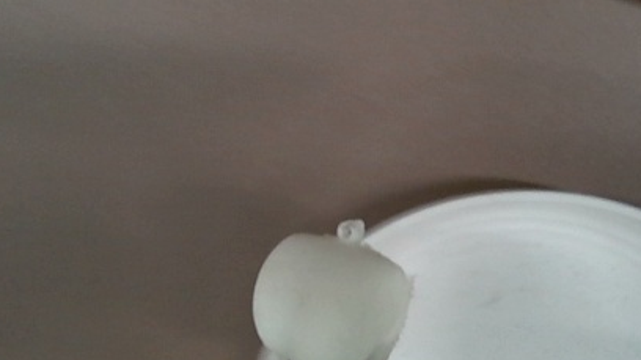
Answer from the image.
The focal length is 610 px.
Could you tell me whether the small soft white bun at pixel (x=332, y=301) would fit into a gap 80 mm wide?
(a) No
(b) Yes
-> (b) Yes
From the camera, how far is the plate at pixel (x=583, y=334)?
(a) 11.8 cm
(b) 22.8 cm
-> (b) 22.8 cm
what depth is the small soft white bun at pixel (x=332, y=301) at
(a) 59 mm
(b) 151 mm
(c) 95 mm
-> (b) 151 mm
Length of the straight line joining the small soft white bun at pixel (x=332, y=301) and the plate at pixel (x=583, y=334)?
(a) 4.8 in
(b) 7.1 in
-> (a) 4.8 in
